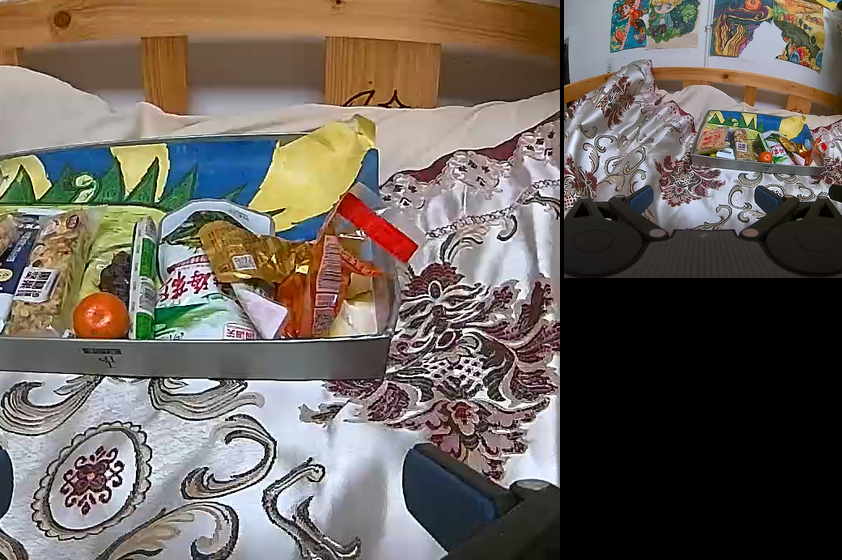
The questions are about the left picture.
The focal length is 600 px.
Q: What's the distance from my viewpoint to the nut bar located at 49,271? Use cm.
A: approximately 39.2 cm
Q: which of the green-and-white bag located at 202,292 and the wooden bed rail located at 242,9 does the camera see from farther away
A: the wooden bed rail
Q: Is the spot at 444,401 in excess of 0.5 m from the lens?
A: no
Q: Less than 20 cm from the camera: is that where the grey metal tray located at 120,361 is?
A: no
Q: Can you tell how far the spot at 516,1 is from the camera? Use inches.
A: approximately 21.4 in
